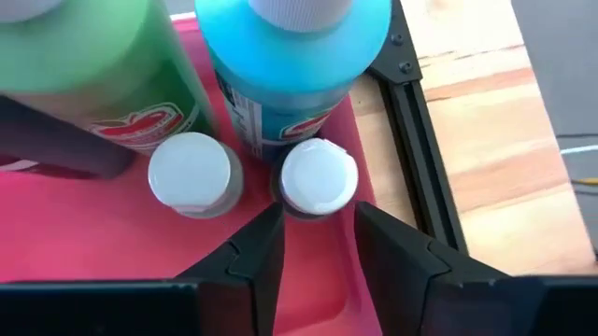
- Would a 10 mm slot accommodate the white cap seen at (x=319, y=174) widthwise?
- no
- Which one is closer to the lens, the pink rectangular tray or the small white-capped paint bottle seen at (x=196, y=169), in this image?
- The small white-capped paint bottle, it seems.
